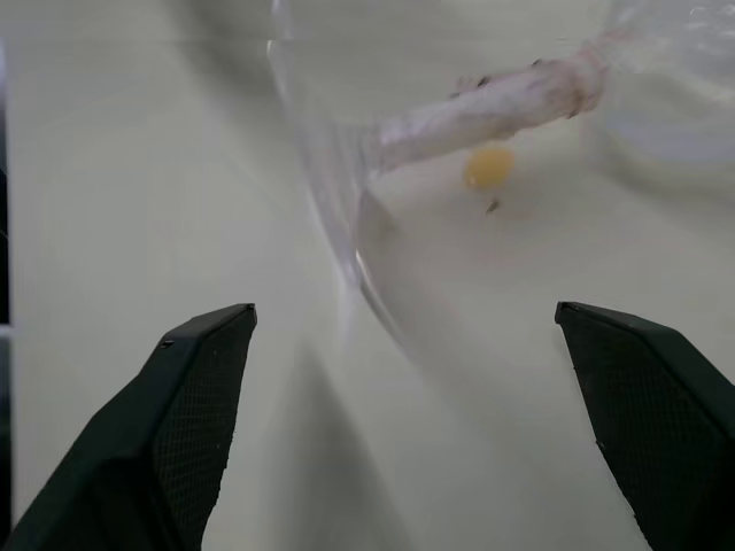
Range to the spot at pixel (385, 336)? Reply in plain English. The spot at pixel (385, 336) sits 13.4 cm from the camera.
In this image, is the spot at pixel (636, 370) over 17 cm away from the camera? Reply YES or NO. NO.
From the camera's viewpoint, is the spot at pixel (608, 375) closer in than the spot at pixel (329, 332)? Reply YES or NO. YES.
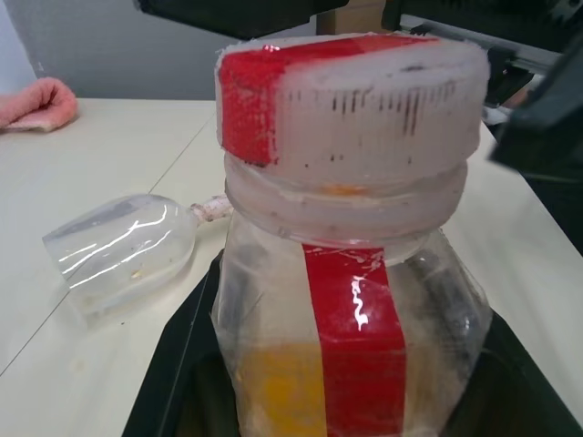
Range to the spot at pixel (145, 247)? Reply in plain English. The spot at pixel (145, 247) sits 23.6 cm from the camera.
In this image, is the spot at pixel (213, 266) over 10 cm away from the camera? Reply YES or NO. NO.
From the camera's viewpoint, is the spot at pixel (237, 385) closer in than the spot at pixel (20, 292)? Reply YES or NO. YES.
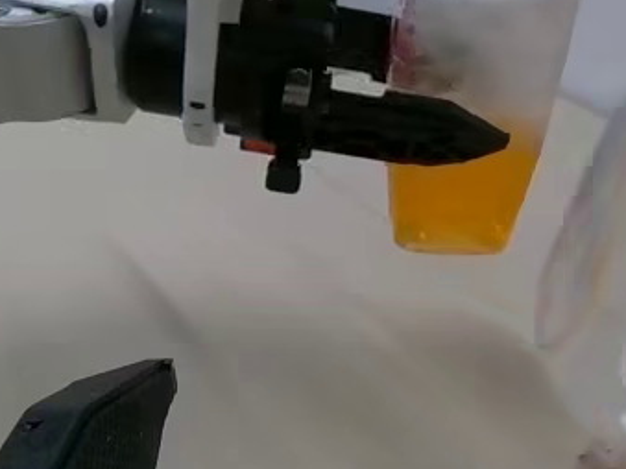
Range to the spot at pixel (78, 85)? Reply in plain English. The spot at pixel (78, 85) sits 27.1 cm from the camera.
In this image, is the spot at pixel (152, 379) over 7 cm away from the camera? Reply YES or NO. YES.
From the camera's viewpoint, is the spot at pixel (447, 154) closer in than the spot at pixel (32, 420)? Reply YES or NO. NO.
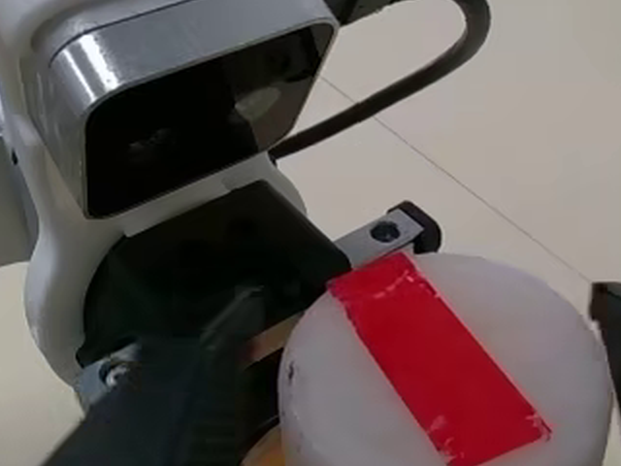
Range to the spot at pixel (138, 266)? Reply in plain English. The spot at pixel (138, 266) sits 14.7 cm from the camera.
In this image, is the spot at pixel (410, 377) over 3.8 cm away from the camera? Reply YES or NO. YES.
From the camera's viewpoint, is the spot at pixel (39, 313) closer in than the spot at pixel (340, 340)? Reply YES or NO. NO.
